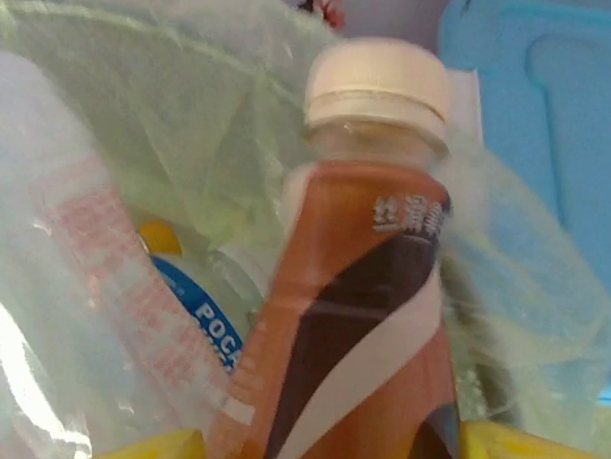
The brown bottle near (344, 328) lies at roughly 81 mm from the camera.
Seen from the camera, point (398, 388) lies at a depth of 80 mm.
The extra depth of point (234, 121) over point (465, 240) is 30 mm.
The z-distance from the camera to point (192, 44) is 146 mm.
